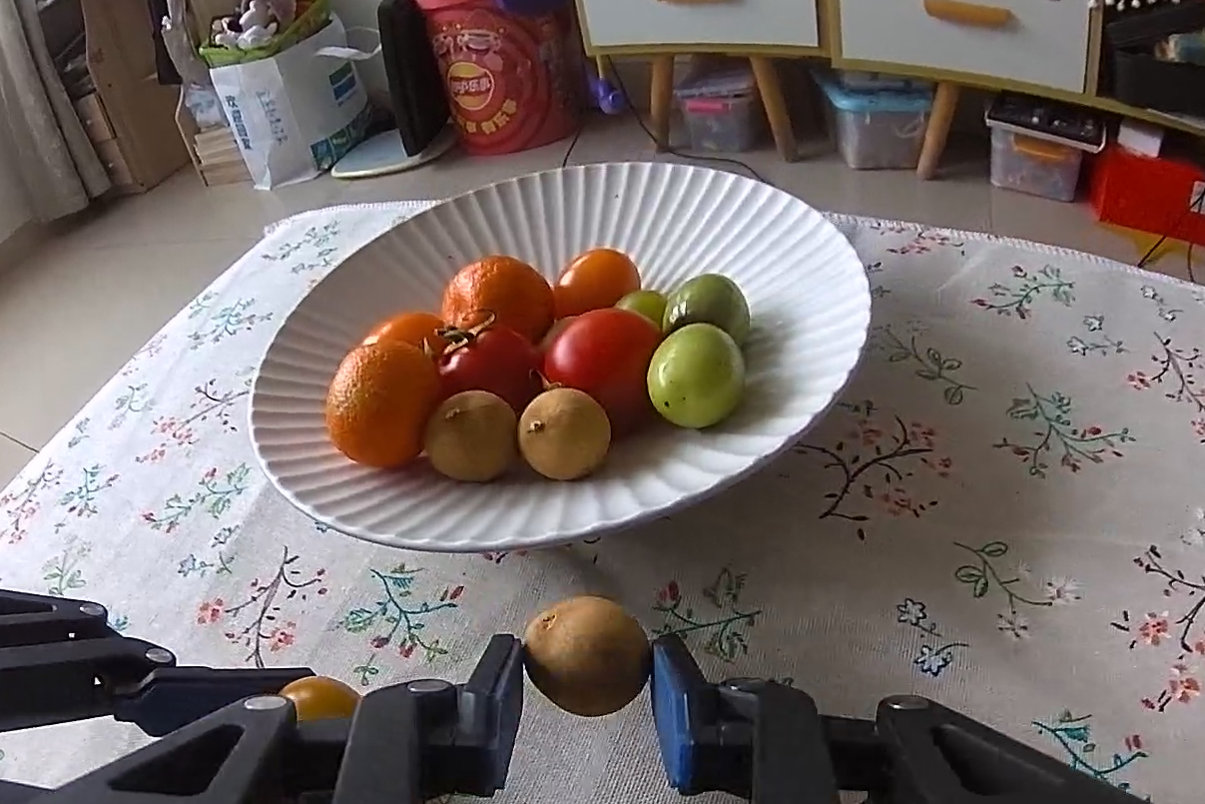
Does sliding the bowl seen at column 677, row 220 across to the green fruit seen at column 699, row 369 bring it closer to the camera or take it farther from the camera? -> Closer
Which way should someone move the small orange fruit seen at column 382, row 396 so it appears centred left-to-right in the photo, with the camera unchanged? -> Right
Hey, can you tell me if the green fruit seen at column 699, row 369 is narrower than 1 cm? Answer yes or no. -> No
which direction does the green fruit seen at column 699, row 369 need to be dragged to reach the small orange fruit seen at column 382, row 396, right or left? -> Left
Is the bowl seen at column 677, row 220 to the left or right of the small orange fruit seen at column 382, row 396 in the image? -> Right
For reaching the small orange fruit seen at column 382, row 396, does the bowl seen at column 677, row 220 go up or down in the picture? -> Down
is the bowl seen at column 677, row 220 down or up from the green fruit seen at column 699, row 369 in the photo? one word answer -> Up
